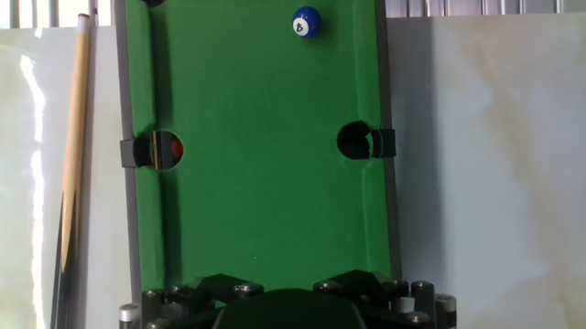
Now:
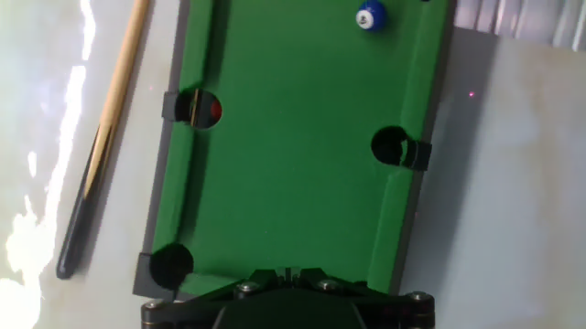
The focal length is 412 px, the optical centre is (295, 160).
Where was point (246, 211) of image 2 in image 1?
[230, 241]
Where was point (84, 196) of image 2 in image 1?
[62, 270]
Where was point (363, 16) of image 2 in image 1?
[298, 24]
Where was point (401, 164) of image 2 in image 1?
[371, 157]
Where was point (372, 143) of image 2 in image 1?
[337, 142]
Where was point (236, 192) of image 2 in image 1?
[216, 224]
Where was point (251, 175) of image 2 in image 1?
[227, 204]
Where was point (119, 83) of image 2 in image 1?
[74, 146]
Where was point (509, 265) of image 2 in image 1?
[502, 232]
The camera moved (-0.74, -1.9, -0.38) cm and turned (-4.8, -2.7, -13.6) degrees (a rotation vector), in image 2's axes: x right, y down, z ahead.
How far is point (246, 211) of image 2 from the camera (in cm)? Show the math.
Match in image 1: (230, 241)
Lens distortion: small
Without the rotation = (230, 241) rotated by (4.8, 2.7, 13.6) degrees = (237, 191)
Disparity in y = 191 - 211 = -20 px
Pixels from centre = 191 - 160 = 31 px
Depth = (focal length × move down - pixels from centre × move ahead) / disparity = (412 × (-1.9) - 31 × (-0.38)) / (-20) = (-782.8 - (-11.78)) / (-20) = -771.02 / (-20) = 38.6 cm
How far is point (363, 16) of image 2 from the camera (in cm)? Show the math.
Match in image 1: (298, 24)
Lens distortion: small
Without the rotation = (298, 24) rotated by (4.8, 2.7, 13.6) degrees = (355, -9)
Disparity in y = -9 - 16 = -25 px
Pixels from centre = -9 - 160 = -169 px
Depth = (focal length × move down - pixels from centre × move ahead) / disparity = (412 × (-1.9) - (-169) × (-0.38)) / (-25) = (-782.8 - 64.22) / (-25) = -847.02 / (-25) = 33.9 cm
